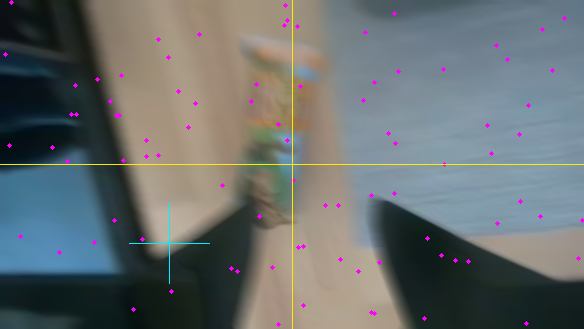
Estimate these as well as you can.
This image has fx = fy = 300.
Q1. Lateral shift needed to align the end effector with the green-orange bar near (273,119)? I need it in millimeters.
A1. Measured sideways from the fingers, the position of the green-orange bar near (273,119) is 21 mm to the left.

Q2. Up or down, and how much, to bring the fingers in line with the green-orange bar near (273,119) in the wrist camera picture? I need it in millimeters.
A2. To line the gripper up with the green-orange bar near (273,119) in its own frame, it must move 20 mm up.

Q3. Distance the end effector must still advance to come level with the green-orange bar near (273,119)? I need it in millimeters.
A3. The fingertips would come level with the green-orange bar near (273,119) after a forward move of 74 mm.

